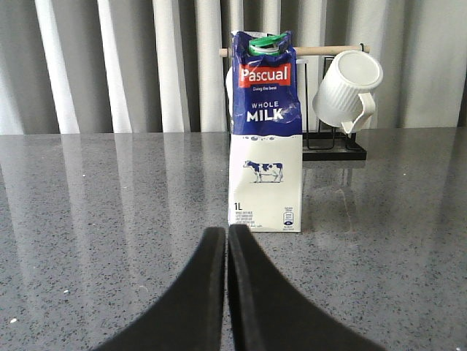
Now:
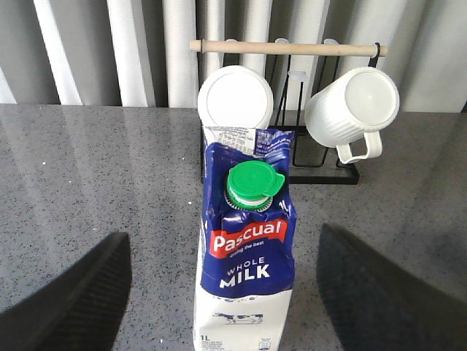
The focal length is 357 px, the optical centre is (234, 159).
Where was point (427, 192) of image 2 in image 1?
[430, 162]
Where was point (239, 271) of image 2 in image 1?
[260, 109]
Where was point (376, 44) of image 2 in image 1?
[361, 44]
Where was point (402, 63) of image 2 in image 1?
[393, 85]
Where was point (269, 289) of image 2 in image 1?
[284, 131]
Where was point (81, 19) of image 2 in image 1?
[137, 62]
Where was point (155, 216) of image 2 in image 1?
[192, 177]
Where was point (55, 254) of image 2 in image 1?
[112, 195]
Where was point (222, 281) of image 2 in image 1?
[248, 113]
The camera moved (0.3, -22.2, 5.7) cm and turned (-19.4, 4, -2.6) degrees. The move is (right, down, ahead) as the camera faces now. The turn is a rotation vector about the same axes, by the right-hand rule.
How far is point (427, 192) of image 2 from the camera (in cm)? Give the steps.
Same point in image 1: (430, 162)
Lens distortion: small
With the camera's turn undone = (430, 162) rotated by (19.4, -4, 2.6) degrees = (410, 48)
Disparity in y = 48 - 192 = -144 px
Pixels from centre = 48 - 159 = -111 px
Depth = (focal length × move down - pixels from centre × move ahead) / disparity = (357 × (-22.2) - (-111) × 5.7) / (-144) = (-7925.4 - (-632.7)) / (-144) = -7292.7 / (-144) = 50.6 cm
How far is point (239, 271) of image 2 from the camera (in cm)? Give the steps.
Same point in image 1: (260, 109)
Lens distortion: small
With the camera's turn undone = (260, 109) rotated by (19.4, -4, 2.6) degrees = (242, -25)
Disparity in y = -25 - 271 = -296 px
Pixels from centre = -25 - 159 = -184 px
Depth = (focal length × move down - pixels from centre × move ahead) / disparity = (357 × (-22.2) - (-184) × 5.7) / (-296) = (-7925.4 - (-1048.8)) / (-296) = -6876.6 / (-296) = 23.2 cm
